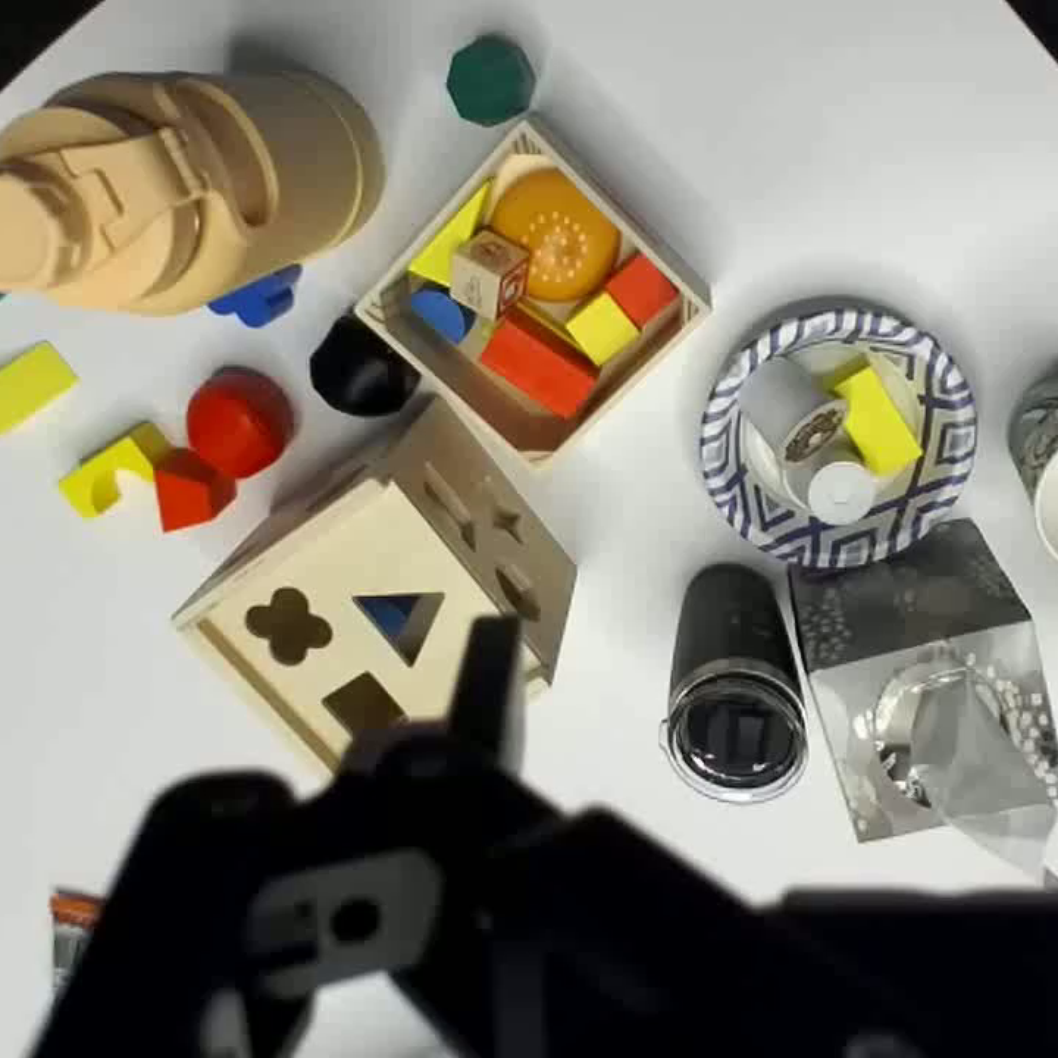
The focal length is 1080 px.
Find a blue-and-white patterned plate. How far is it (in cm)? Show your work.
Pixel: (830, 335)
Endpoints: (725, 518), (949, 357)
Span in the image = sqrt((949 - 725)^2 + (518 - 357)^2) = 276 px
Actual span ≈ 14.8 cm
Distance = focal length * actual span / span in the image = 1080 * 14.8 / 276 = 57.9 cm
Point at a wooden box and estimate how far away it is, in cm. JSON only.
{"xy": [406, 548], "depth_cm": 54.0}
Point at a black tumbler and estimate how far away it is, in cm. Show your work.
Pixel: (733, 717)
Endpoints: (670, 683), (798, 683)
Span in the image = 798 - 670 = 128 px
Actual span ≈ 6.5 cm
Distance = focal length * actual span / span in the image = 1080 * 6.5 / 128 = 54.8 cm
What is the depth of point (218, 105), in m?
0.443
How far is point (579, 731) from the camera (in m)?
0.723
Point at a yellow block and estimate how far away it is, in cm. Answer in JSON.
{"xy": [21, 387], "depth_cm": 64.7}
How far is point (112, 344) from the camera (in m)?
0.645
